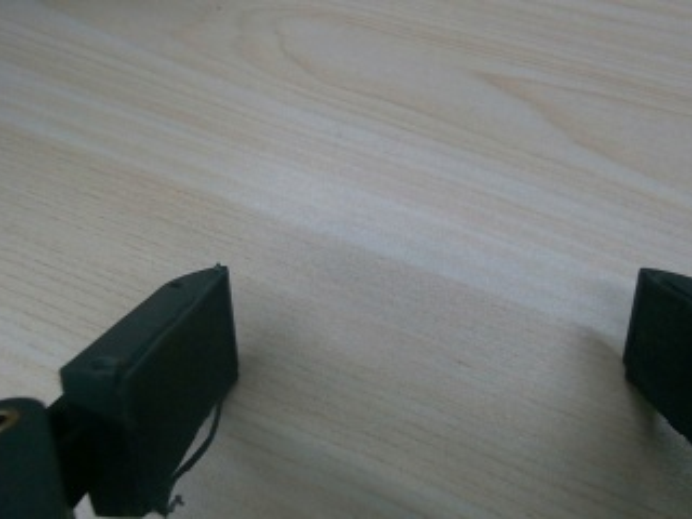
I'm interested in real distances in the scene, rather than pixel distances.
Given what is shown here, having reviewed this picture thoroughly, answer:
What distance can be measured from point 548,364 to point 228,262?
0.254 feet

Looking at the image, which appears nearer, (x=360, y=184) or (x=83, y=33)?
(x=360, y=184)

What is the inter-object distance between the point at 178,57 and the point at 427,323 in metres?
0.116

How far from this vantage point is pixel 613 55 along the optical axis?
14.0 cm

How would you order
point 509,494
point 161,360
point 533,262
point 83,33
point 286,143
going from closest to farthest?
point 161,360
point 509,494
point 533,262
point 286,143
point 83,33

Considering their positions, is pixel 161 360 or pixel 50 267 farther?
pixel 50 267

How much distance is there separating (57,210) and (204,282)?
0.072m

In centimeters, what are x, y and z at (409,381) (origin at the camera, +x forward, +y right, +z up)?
(9.9, 1.4, -2.6)

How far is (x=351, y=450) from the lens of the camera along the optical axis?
0.094 metres

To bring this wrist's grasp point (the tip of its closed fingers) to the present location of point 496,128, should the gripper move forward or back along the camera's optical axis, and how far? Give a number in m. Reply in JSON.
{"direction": "forward", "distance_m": 0.019}

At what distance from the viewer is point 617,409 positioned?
3.63 inches

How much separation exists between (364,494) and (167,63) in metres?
0.136

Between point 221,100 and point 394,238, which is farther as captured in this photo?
point 221,100

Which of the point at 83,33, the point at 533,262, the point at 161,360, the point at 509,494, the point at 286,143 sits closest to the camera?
the point at 161,360

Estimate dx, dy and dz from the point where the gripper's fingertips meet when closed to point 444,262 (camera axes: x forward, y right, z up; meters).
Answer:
(0.000, 0.005, 0.006)

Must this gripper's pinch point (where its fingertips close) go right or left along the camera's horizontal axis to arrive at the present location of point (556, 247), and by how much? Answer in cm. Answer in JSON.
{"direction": "right", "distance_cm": 3.2}

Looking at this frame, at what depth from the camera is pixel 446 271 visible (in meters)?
0.110

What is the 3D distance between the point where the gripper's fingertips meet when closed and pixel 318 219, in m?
0.032

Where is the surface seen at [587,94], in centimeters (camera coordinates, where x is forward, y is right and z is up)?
(13.3, 7.2, 4.9)

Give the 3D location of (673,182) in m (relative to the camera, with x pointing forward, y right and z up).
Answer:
(0.117, 0.087, 0.020)

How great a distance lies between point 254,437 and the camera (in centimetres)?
9.7

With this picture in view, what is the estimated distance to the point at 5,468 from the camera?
49mm

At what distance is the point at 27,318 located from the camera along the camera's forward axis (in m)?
0.114

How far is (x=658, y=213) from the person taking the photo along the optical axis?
113 millimetres

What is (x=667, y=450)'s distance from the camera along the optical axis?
0.088 meters

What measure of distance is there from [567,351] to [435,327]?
0.096ft
